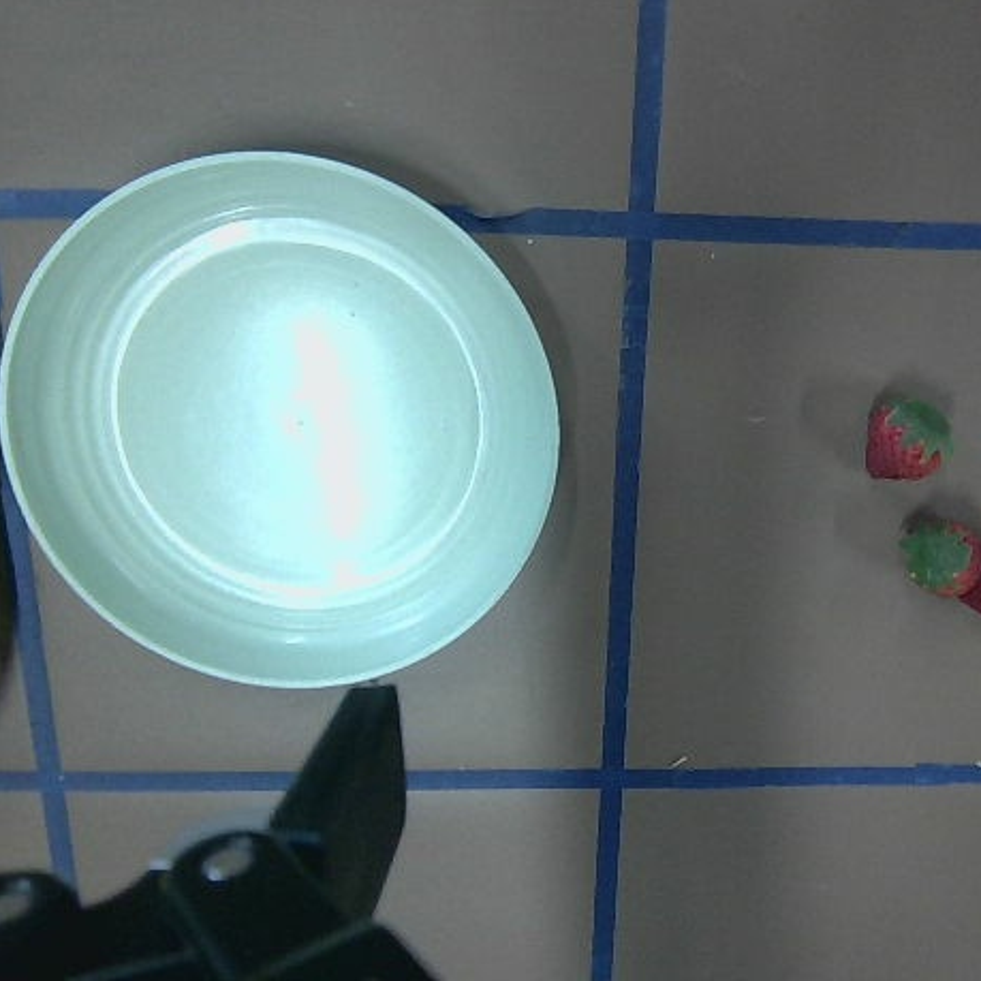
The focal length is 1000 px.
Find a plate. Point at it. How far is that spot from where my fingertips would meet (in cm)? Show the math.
Where the fingertips would meet: at (699, 707), depth: about 15.9 cm
Plate: at (281, 415), depth: about 37.5 cm
Forward = object depth - fingertip depth = 37.5 - 15.9 = 21.6 cm
Right of the fingertips: about -14.2 cm
Down from the fingertips: about -5.7 cm
Total distance = sqrt(forward^2 + right^2 + down^2) = sqrt(21.6^2 + (-14.2)^2 + (-5.7)^2) = 26.5 cm
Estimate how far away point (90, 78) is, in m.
0.34
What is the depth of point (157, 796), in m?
0.42
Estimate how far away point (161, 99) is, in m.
0.35
